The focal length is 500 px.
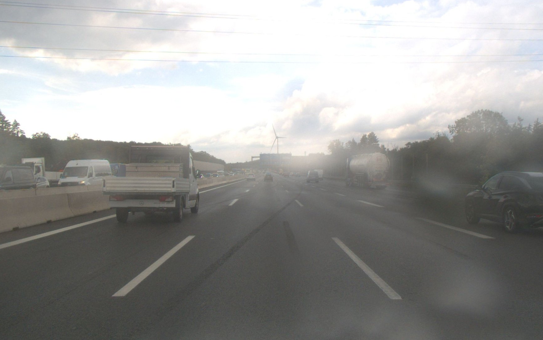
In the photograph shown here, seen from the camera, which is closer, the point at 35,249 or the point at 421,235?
the point at 35,249

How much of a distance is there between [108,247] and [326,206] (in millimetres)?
15067

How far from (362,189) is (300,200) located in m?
23.0

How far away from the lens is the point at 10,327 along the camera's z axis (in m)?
5.12

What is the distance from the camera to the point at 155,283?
7002mm

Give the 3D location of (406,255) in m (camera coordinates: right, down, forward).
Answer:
(2.60, 1.56, 9.59)

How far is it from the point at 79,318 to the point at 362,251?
6.12 m

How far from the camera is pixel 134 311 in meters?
5.63

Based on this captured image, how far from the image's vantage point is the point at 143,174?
47.9 feet

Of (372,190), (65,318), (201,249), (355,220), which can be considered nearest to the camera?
(65,318)

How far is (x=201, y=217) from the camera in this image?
17.7 meters

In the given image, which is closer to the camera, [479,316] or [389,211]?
[479,316]

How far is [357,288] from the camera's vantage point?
683 centimetres

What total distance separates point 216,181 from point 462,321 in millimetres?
60214

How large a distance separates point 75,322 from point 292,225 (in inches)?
396

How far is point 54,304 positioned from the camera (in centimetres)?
593

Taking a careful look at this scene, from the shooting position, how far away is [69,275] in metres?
7.61

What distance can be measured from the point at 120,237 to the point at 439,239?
25.9 ft

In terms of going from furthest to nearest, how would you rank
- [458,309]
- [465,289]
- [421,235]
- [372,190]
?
1. [372,190]
2. [421,235]
3. [465,289]
4. [458,309]

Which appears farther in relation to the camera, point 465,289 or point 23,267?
point 23,267

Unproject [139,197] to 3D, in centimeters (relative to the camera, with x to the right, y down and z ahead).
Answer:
(-332, 67, 1268)

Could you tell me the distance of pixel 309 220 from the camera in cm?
1679

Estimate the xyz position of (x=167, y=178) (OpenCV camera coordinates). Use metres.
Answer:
(-3.02, 0.24, 14.66)
